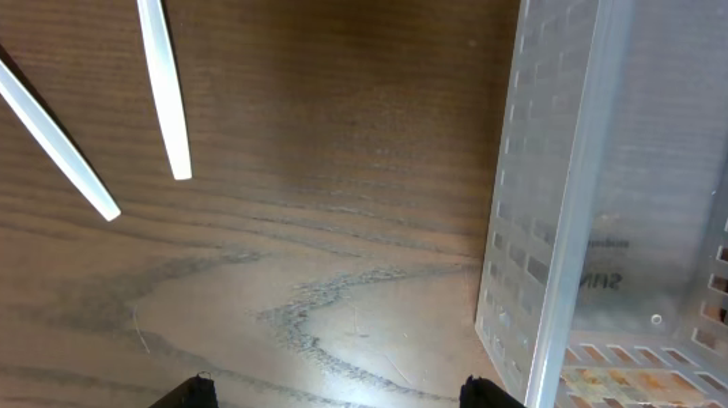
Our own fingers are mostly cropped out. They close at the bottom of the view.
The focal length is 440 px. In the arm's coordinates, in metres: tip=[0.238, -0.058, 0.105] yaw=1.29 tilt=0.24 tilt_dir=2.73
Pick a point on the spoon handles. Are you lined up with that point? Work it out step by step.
Spoon handles: at (163, 82)
Where the gripper would land: (324, 263)
Gap right in the picture ≈ -0.070 m
Gap up in the picture ≈ 0.080 m
Picture right, in the arm's axes = (cos(yaw), sin(yaw)) = (cos(1.29), sin(1.29)) = (0.277, 0.961)
Picture up, in the arm's axes = (-sin(yaw), cos(yaw)) = (-0.961, 0.277)
Move = gap right × picture right + gap up × picture up = -0.070 × (0.277, 0.961) + 0.080 × (-0.961, 0.277) = (-0.096, -0.045) m
Target = tip + move = (0.238, -0.058) + (-0.096, -0.045) = (0.142, -0.103) m
Distance to move = √((-0.096)² + (-0.045)²) = 0.106 m
Lined up (within 0.02 m)? 0.106 ≥ 0.02, so no
